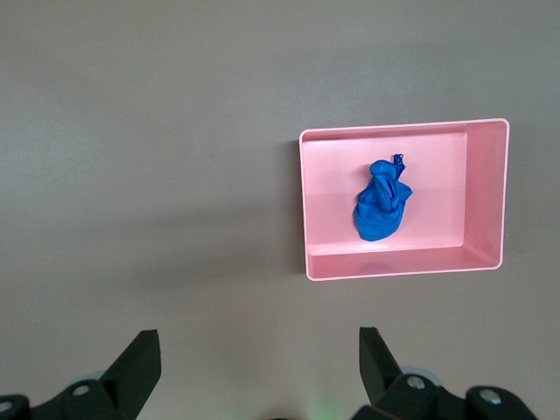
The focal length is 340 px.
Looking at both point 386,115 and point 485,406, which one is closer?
point 485,406

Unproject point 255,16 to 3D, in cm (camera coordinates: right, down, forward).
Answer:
(-4.6, -33.1, 57.0)

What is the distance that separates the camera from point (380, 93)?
594 mm

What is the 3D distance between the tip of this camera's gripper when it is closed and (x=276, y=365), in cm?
58.6

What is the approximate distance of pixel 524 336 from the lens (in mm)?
681

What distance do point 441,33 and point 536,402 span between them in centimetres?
76.6

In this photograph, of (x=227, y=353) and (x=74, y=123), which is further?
(x=227, y=353)

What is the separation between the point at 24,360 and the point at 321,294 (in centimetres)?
62.1

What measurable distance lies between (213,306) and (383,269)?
334mm

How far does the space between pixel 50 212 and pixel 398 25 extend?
0.71m

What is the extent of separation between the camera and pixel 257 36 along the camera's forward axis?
0.58 meters

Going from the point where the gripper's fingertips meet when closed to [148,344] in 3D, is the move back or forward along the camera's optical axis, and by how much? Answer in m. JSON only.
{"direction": "back", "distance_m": 0.027}

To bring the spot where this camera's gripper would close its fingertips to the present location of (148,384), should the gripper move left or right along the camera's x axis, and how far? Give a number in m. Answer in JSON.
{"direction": "left", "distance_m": 0.044}

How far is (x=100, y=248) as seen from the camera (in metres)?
0.65

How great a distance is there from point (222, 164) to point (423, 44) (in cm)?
40.9

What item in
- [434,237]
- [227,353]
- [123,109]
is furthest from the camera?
[227,353]

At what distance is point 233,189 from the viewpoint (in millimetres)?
624

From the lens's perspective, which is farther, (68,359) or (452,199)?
(68,359)

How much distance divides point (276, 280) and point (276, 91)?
350 millimetres

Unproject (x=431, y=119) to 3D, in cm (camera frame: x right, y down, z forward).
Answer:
(26.7, -16.4, 60.2)

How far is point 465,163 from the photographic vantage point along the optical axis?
0.62 m

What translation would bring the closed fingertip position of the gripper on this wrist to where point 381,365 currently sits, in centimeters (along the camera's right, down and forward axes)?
(4.5, -0.6, -4.7)

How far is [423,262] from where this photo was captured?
592mm

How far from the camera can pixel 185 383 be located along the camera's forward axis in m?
0.70

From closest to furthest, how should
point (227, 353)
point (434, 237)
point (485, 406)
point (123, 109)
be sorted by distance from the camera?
point (485, 406) → point (123, 109) → point (434, 237) → point (227, 353)

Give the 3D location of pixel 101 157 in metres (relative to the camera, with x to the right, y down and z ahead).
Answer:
(-0.330, -0.097, 0.613)

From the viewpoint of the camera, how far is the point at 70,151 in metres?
0.61
